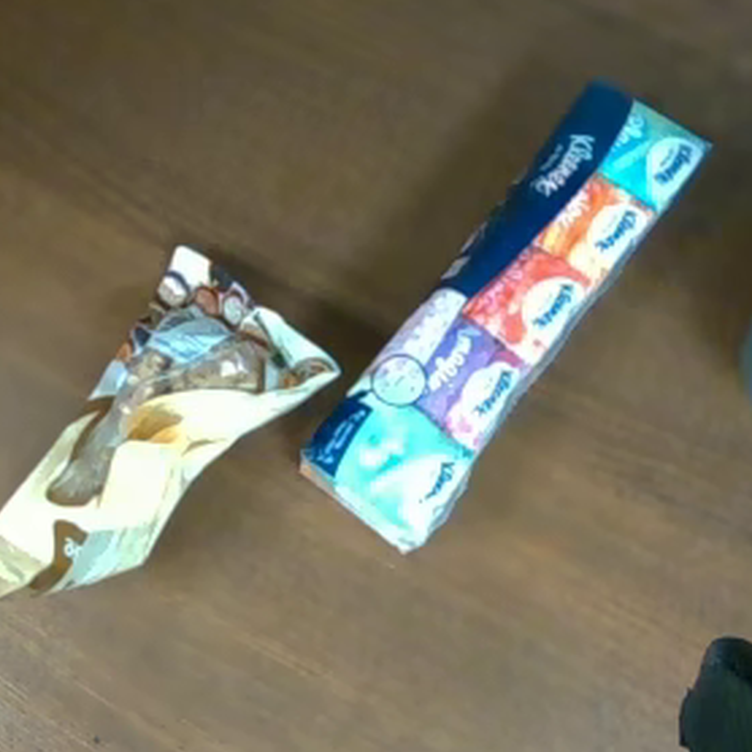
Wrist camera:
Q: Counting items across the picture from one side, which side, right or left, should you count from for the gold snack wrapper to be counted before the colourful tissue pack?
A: Left.
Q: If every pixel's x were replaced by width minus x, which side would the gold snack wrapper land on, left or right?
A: Right.
